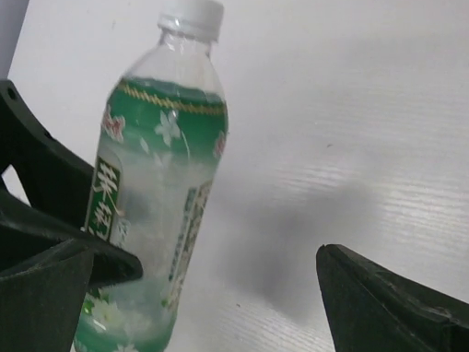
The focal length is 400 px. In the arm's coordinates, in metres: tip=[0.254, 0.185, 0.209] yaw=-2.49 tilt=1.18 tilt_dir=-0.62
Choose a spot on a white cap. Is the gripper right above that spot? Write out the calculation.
White cap: at (191, 15)
Going straight down, the gripper lands at: (355, 265)
Gap right in the picture ≈ -0.011 m
Gap up in the picture ≈ 0.106 m
Picture right, in the arm's axes = (cos(yaw), sin(yaw)) = (cos(-2.49), sin(-2.49)) = (-0.795, -0.606)
Picture up, in the arm's axes = (-sin(yaw), cos(yaw)) = (0.606, -0.795)
Move = gap right × picture right + gap up × picture up = -0.011 × (-0.795, -0.606) + 0.106 × (0.606, -0.795) = (0.073, -0.078) m
Target = tip + move = (0.254, 0.185) + (0.073, -0.078) = (0.327, 0.107) m
Distance to move = √(0.073² + (-0.078)²) = 0.107 m
Lined up (within 0.02 m)? 0.107 ≥ 0.02, so no
